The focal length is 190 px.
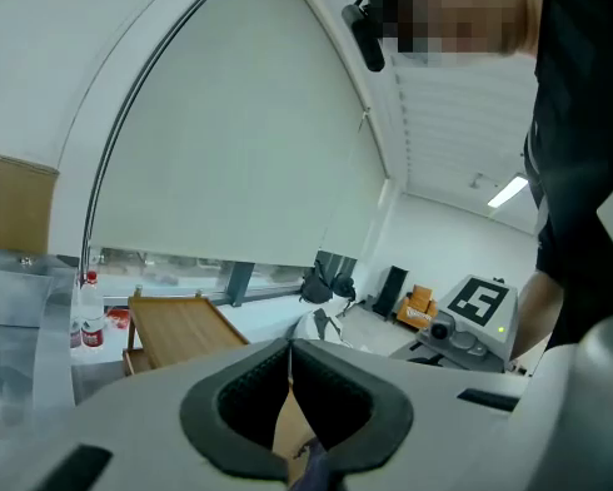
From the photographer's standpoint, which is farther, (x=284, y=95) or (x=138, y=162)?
(x=284, y=95)

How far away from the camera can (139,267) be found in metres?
0.915

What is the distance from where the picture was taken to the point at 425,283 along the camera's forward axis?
3670 millimetres

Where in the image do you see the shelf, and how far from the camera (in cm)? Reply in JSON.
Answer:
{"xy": [178, 331], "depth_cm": 43.7}

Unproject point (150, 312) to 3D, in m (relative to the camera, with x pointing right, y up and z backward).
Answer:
(-0.456, -0.202, -0.434)

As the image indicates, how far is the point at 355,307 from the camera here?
3755mm

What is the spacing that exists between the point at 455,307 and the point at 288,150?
1216 mm

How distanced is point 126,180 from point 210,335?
2.042ft

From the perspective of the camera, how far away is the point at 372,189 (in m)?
2.966

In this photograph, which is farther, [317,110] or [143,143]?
[317,110]

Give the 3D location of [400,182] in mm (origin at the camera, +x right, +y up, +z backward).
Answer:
(2093, 1380, -3886)

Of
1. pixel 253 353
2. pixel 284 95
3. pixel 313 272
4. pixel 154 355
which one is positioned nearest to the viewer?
pixel 253 353

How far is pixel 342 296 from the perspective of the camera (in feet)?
8.791

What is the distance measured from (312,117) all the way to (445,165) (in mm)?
2903

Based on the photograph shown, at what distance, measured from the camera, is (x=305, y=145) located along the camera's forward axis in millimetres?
1283

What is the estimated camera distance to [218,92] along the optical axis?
0.649 meters

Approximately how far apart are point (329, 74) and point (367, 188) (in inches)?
68.84

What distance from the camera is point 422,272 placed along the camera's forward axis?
12.263 feet
